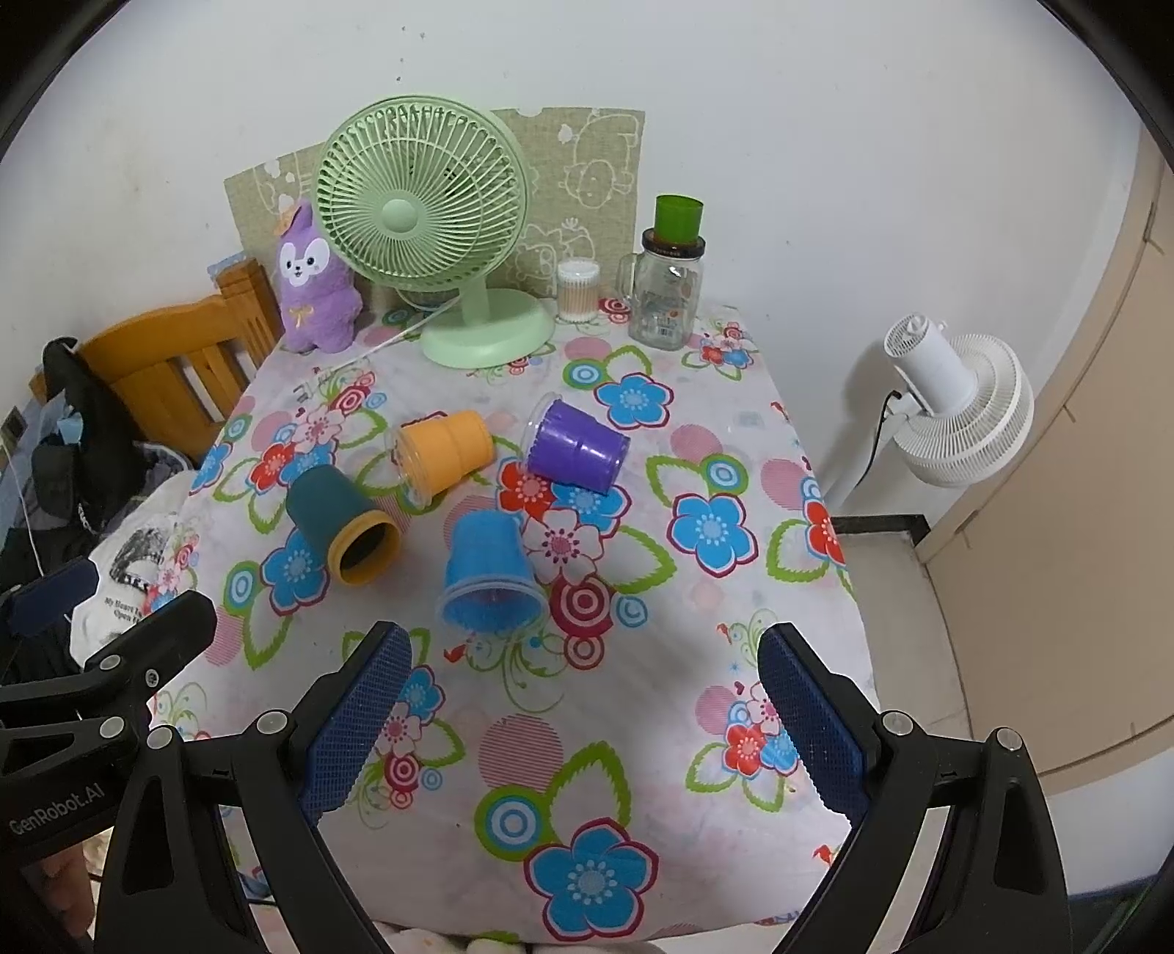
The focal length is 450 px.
I need the length of the blue cup at column 491, row 534.
Options: 16.9 centimeters | 5.0 centimeters | 9.2 centimeters
9.2 centimeters
Between the green lid at column 679, row 213 and the white fan at column 960, row 425, which is nearer the lens?
Options: the white fan | the green lid
the green lid
What's farther from the viewpoint: the purple plush toy at column 320, row 299 or the orange cup at column 438, row 452?
Options: the orange cup | the purple plush toy
the purple plush toy
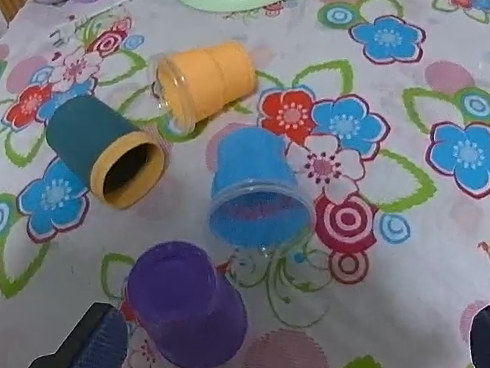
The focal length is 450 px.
Between the orange cup at column 200, row 83 and the purple cup at column 192, row 313, which is nearer the lens?
Options: the orange cup | the purple cup
the purple cup
